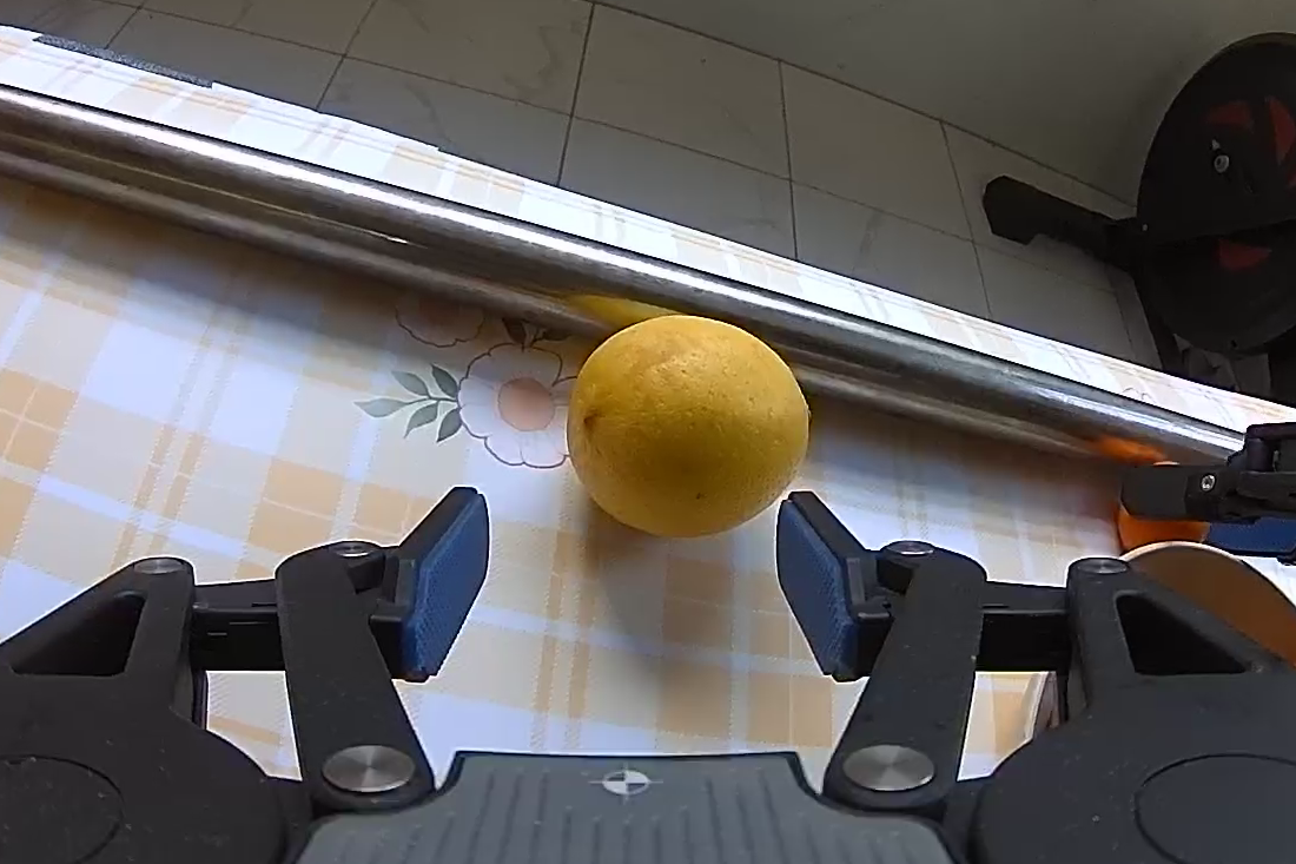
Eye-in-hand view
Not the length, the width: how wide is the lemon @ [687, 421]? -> 58 millimeters
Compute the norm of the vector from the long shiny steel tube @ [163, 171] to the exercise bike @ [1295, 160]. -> 1233 millimeters
